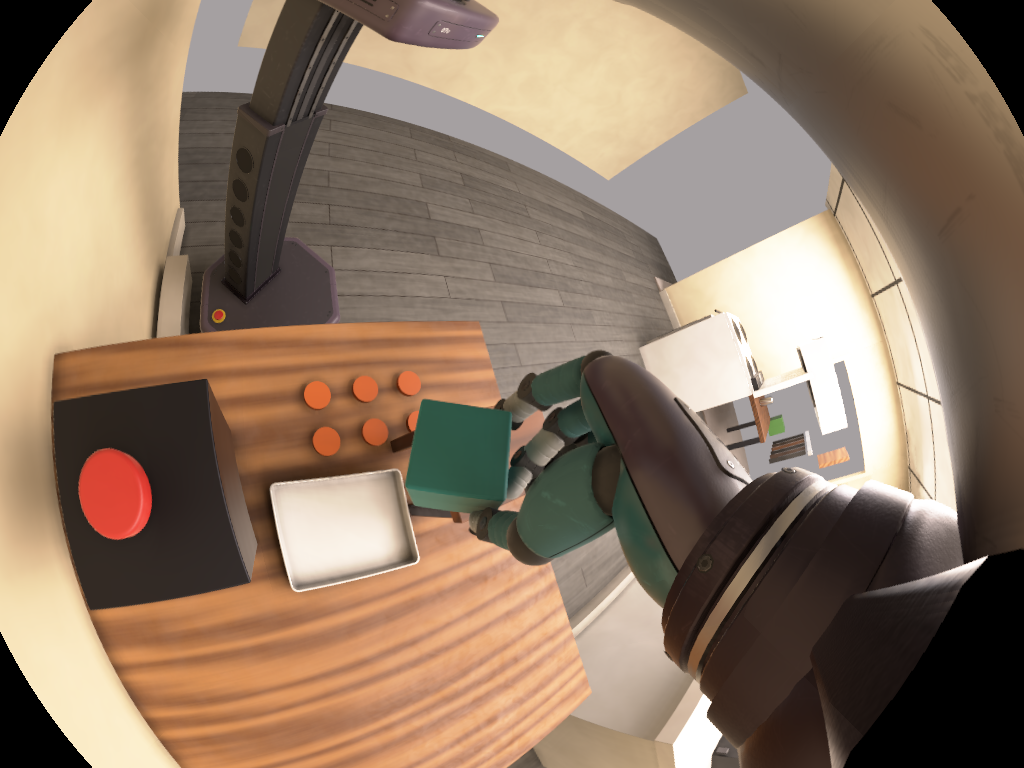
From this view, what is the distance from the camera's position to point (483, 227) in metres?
2.15

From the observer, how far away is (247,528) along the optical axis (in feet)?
0.90

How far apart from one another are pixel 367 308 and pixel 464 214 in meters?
1.06

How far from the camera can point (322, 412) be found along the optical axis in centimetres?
45.7

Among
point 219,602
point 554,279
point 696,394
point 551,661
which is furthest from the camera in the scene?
point 696,394

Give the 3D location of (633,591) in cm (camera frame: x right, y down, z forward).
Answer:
(76.2, 130.2, 178.6)

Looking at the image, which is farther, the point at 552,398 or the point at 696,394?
the point at 696,394

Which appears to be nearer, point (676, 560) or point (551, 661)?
point (676, 560)

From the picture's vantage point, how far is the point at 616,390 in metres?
0.11

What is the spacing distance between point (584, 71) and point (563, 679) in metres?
4.42

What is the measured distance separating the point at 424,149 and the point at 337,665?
8.934ft

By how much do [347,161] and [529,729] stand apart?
8.275 feet

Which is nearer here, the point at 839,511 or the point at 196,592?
the point at 839,511

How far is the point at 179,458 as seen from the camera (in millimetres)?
162

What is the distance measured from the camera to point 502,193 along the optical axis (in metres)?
2.45

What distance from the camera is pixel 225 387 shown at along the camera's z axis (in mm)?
364

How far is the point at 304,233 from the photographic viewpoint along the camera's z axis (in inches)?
51.17

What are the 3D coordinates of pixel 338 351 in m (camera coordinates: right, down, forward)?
(-0.278, -0.052, 0.500)

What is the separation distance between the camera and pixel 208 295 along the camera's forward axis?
30.21 inches

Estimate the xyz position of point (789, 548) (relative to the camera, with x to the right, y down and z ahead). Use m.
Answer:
(0.049, 0.029, 0.041)

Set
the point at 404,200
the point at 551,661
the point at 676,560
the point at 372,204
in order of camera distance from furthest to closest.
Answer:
the point at 404,200 > the point at 372,204 > the point at 551,661 > the point at 676,560

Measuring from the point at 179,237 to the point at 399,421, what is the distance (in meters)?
1.36

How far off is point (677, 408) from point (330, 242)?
172.2cm
